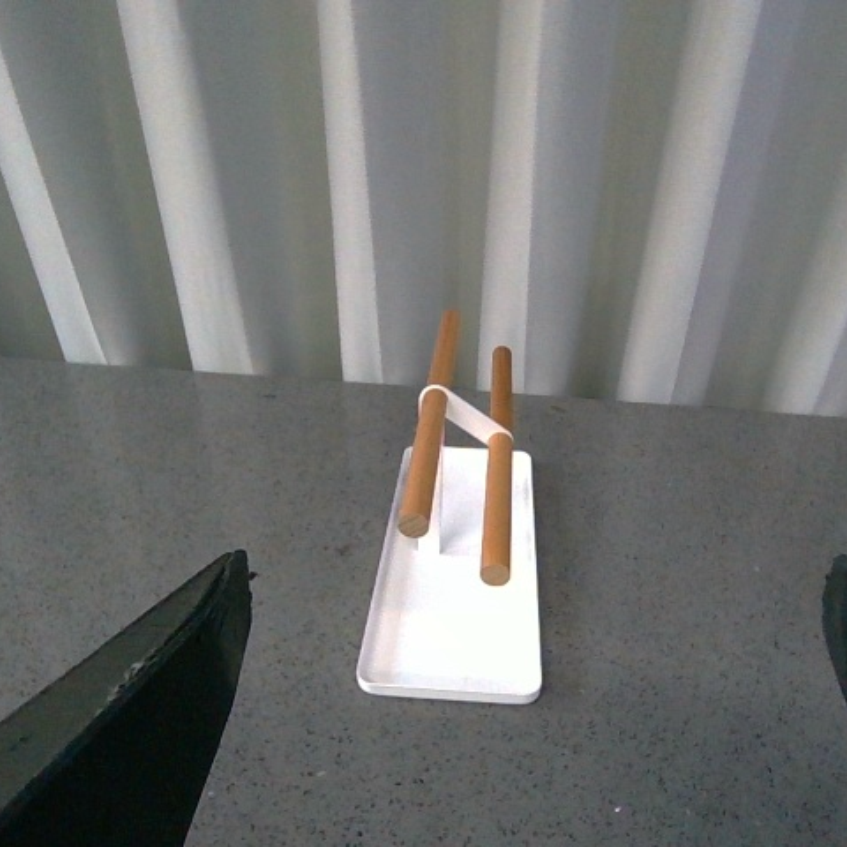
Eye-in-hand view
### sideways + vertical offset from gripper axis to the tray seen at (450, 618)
0.8 in to the left; 10.3 in down

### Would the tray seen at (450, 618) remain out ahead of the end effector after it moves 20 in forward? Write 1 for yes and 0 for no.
0

